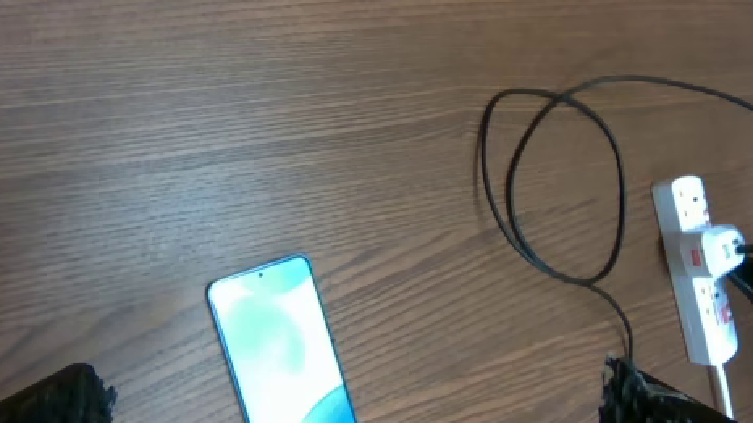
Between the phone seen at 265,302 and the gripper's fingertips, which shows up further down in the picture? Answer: The gripper's fingertips are further down in the picture.
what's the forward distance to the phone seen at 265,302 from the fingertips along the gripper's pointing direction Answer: Close to 22.9 centimeters.
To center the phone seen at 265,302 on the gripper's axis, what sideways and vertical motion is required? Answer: It's 6.4 centimeters to the left and 15.0 centimeters down in the gripper's frame.
